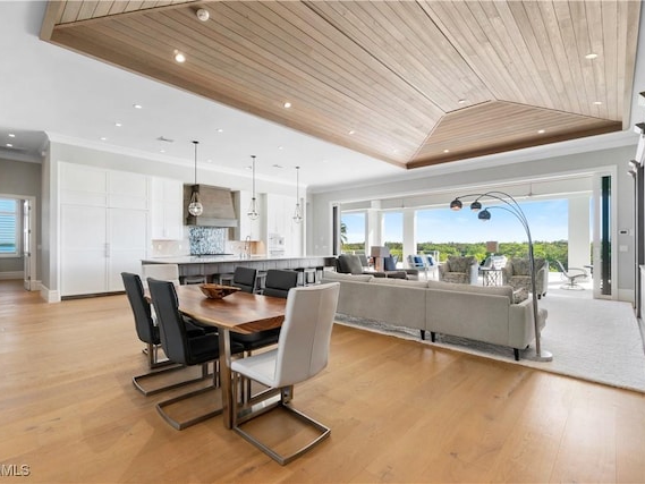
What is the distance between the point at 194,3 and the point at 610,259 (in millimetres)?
8126

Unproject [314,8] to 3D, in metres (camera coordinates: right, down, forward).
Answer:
(-0.08, -2.14, 3.11)

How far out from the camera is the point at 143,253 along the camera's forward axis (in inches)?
286

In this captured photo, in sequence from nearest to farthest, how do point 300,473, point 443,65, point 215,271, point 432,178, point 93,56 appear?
point 300,473 → point 93,56 → point 443,65 → point 215,271 → point 432,178

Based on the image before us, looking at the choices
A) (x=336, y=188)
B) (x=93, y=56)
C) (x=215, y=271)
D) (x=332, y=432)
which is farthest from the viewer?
(x=336, y=188)

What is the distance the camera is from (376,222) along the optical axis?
13.9m

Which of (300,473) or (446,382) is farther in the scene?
(446,382)

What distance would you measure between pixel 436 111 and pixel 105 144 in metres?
6.20

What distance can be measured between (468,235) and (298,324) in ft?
43.4

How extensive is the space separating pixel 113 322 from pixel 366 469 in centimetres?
426

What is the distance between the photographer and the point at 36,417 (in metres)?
2.16

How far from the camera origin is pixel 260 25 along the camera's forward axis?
10.9 feet

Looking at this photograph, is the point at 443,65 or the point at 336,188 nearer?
the point at 443,65

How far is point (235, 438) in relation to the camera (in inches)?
78.5

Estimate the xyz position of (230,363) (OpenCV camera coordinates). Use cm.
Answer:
(-58, 77, 213)

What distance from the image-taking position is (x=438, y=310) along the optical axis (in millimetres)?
3824

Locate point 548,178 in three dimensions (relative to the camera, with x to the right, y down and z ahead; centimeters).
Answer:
(479, -135, 735)

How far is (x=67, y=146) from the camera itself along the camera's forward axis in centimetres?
619

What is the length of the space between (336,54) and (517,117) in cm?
363

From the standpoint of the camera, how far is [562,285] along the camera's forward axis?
9521mm

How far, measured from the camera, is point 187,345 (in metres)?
2.16

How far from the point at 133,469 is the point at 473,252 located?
1372 cm

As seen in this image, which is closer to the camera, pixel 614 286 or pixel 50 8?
pixel 50 8
